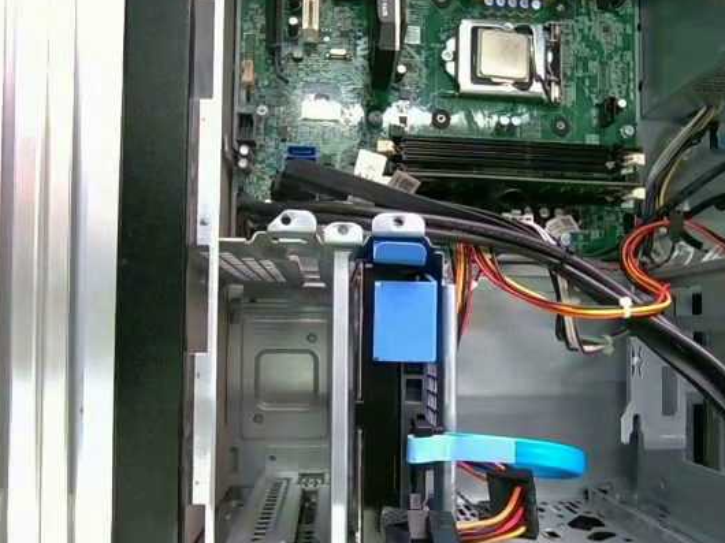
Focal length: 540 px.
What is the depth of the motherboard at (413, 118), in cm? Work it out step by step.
Physical span ≈ 24.3 cm
Opposite edges: (235, 118), (635, 118)
Span in pixels = 635 - 235 = 400 px
Depth = focal length * physical span / span in pixels = 540 * 24.3 / 400 = 32.8 cm
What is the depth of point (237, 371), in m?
0.318
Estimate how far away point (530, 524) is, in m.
0.182
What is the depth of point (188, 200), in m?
0.155
